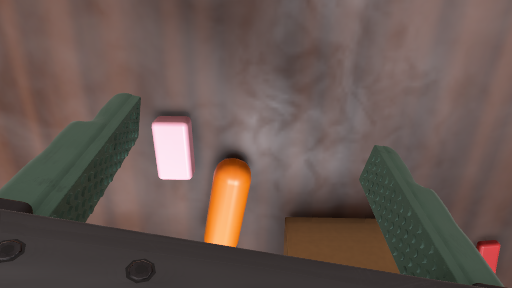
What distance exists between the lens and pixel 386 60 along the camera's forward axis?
0.815ft

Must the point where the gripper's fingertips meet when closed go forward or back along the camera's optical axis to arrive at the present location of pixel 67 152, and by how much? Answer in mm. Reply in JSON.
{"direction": "back", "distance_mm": 54}

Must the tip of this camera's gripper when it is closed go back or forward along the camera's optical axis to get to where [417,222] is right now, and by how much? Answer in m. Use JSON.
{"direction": "back", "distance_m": 0.041}

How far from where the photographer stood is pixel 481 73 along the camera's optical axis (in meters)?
0.25

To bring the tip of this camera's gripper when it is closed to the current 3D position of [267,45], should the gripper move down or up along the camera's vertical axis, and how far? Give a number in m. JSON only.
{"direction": "up", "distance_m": 0.069}

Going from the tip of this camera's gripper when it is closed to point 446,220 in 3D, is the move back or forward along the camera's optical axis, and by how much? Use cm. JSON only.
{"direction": "back", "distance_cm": 4.0}

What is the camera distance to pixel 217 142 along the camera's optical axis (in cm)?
28.0

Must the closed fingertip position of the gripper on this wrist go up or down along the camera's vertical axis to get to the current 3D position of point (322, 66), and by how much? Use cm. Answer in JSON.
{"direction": "up", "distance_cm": 5.5}

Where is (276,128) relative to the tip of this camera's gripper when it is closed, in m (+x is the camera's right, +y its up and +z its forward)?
(0.016, 0.011, 0.120)

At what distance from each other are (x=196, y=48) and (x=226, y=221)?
0.14m

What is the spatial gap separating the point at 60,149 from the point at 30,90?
0.687ft

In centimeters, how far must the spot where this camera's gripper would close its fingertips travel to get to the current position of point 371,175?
5.2

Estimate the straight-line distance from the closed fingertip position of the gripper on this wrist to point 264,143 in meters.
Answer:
0.13

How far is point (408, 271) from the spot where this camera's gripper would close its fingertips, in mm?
77

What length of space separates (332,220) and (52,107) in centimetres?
24.9

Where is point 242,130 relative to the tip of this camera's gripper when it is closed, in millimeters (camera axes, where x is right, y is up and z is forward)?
(-11, 9, 122)

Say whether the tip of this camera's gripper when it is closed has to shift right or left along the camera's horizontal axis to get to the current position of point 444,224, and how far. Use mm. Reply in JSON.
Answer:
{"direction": "right", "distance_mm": 60}

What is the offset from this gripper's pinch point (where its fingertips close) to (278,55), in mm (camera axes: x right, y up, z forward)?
(16, 62, 97)

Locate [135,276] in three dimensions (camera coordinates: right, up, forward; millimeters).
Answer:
(-19, -21, 55)

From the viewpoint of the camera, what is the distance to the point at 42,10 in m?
0.24
